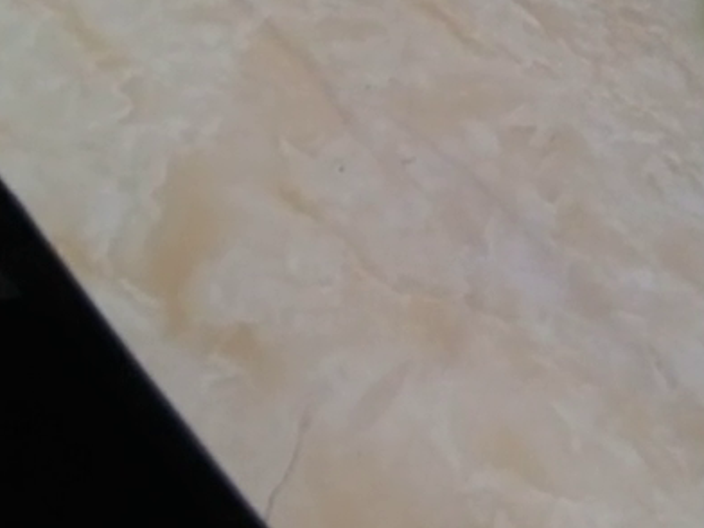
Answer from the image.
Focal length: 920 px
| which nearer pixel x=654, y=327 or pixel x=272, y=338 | pixel x=272, y=338 |
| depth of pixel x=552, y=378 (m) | 0.27 |
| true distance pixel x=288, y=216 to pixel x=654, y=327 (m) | 0.13 |
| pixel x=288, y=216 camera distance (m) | 0.28 |
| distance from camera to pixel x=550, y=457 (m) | 0.25 |
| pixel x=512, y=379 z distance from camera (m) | 0.27 |
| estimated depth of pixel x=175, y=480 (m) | 0.21 |
